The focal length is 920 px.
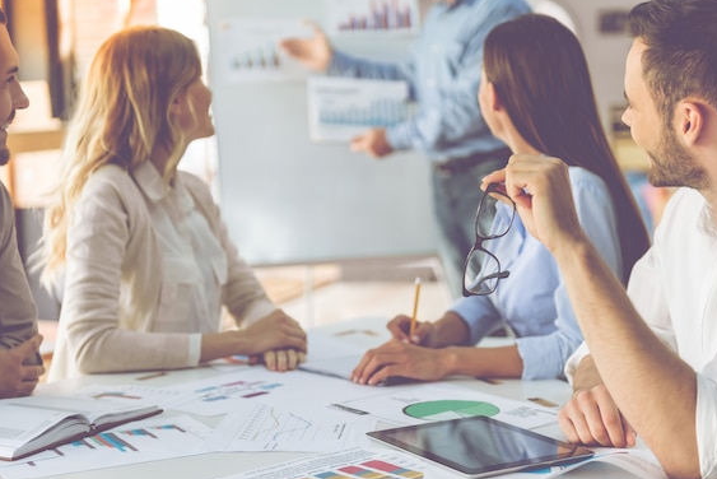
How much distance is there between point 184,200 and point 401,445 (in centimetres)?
116

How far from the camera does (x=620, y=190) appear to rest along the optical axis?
187cm

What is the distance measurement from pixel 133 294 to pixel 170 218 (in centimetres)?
20

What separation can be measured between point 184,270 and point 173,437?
2.81 ft

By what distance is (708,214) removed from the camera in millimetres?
1333

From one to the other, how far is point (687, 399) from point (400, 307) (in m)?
5.22

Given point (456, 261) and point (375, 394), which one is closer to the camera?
point (375, 394)

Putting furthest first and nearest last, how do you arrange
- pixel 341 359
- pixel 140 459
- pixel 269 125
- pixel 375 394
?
pixel 269 125 → pixel 341 359 → pixel 375 394 → pixel 140 459

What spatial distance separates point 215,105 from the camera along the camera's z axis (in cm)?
353

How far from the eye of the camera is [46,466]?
1.15 meters

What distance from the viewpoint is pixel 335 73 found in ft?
11.7

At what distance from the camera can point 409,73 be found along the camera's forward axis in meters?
3.60

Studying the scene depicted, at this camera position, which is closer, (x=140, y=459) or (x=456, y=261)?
(x=140, y=459)

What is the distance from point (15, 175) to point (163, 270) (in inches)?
105

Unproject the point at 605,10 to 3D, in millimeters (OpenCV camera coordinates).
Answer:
(976, -903, 3616)

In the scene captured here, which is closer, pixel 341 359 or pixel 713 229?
pixel 713 229

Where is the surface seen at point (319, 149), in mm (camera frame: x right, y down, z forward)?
(-156, -354, 3611)

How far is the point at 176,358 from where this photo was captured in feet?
5.84

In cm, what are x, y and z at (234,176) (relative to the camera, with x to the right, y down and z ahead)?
(-48, -25, 358)

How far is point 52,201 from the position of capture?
2082 millimetres

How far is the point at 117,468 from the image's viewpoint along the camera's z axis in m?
1.15

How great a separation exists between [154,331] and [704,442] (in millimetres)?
1338

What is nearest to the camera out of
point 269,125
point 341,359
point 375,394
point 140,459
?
point 140,459
